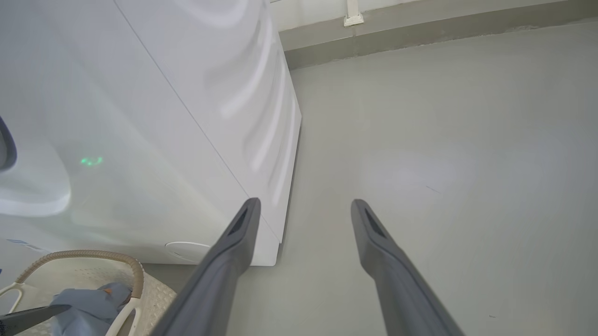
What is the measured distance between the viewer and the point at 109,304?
1.169ft

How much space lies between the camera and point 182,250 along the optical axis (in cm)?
35.8

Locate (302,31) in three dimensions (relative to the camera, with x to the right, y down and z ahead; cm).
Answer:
(1.3, -52.8, 88.2)

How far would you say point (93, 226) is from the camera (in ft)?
1.040

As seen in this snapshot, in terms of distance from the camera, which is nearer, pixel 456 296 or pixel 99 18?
pixel 99 18

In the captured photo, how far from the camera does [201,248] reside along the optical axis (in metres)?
0.339

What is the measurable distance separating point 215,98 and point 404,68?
0.633 meters

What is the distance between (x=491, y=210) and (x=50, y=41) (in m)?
0.524

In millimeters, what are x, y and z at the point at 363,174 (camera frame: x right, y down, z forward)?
(134, 14, 473)

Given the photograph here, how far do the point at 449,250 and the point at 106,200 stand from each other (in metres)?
0.458

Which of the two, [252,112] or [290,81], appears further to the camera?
[290,81]

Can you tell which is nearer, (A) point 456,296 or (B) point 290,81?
(A) point 456,296

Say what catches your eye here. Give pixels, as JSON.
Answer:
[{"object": "darker skirting band", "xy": [420, 32]}]

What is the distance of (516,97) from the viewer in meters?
0.495

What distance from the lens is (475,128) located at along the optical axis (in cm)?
47.1

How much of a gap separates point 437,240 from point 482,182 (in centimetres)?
14.4

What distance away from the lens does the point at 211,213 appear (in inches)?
9.78

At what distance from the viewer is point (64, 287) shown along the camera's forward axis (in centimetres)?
40.4
